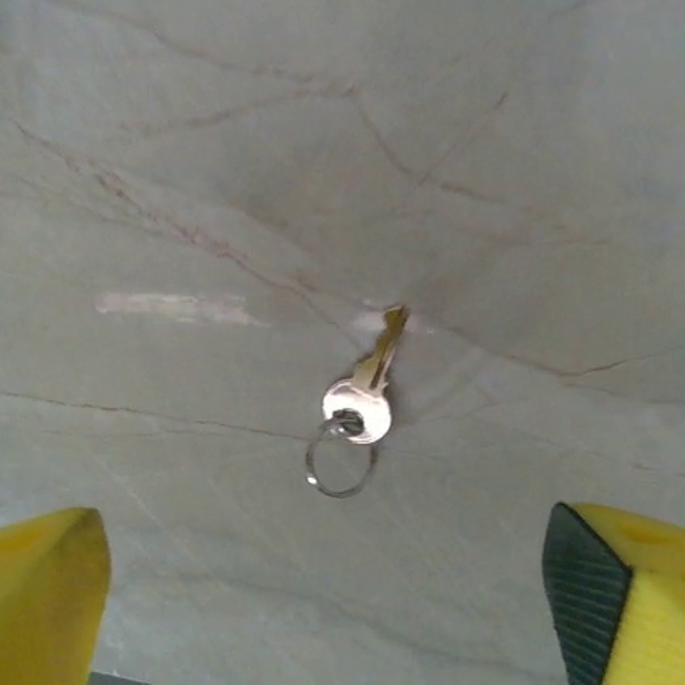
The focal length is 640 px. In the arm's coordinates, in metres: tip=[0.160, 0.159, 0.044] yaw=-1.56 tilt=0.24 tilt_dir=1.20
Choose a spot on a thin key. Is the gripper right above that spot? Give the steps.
Thin key: pixel (368, 376)
Where the gripper would land: (364, 416)
Error right in the picture: about 0.001 m
Error up in the picture: about 0.009 m
Picture right, in the arm's axes = (cos(yaw), sin(yaw)) = (cos(-1.56), sin(-1.56)) = (0.011, -1.000)
Picture up, in the arm's axes = (-sin(yaw), cos(yaw)) = (1.000, 0.011)
Move = error right * picture right + error up * picture up = 0.001 * (0.011, -1.000) + 0.009 * (1.000, 0.011) = (0.009, -0.001) m
New position = tip + move = (0.160, 0.159) + (0.009, -0.001) = (0.169, 0.158) m
Length of the move = sqrt(0.009^2 + (-0.001)^2) = 0.009 m
Lined up (within 0.02 m)? 0.009 < 0.02, so yes
